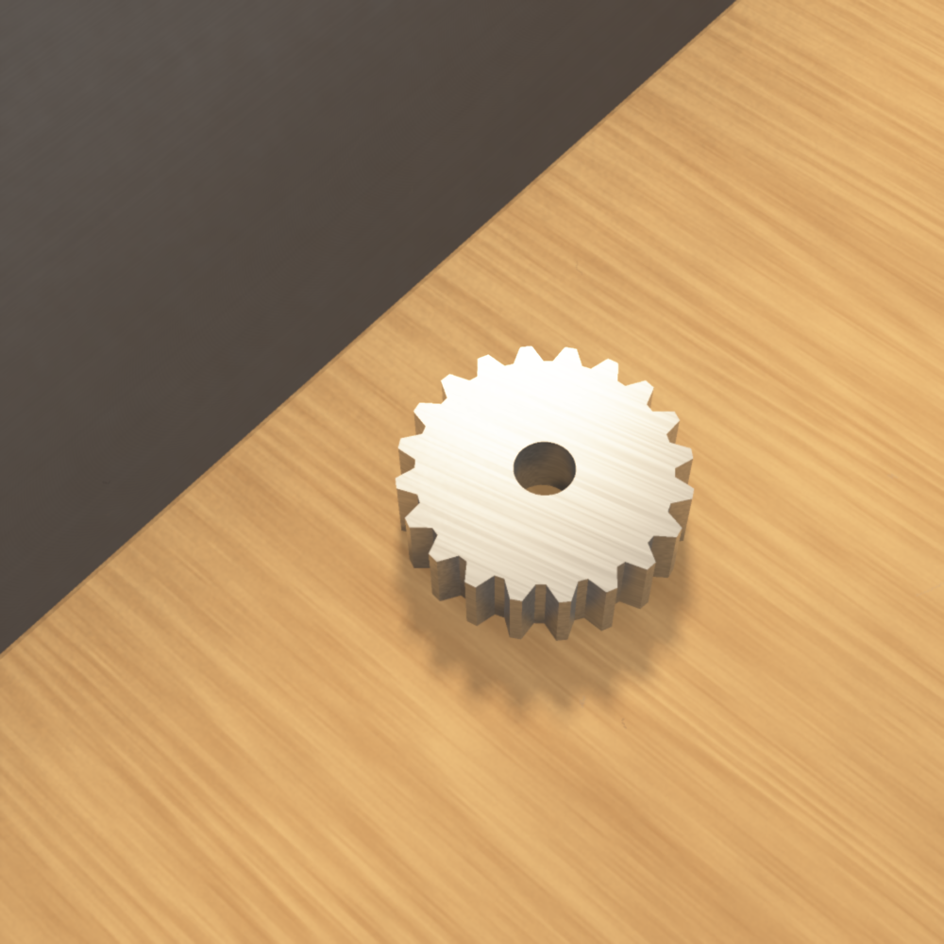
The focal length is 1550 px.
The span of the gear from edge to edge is 5.4 centimetres.
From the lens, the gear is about 27.9 centimetres away.
